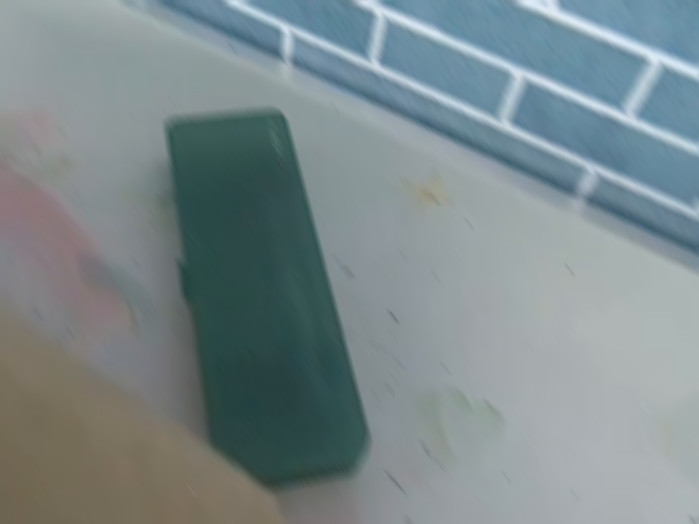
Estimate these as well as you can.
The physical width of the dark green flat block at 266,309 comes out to 69 millimetres.
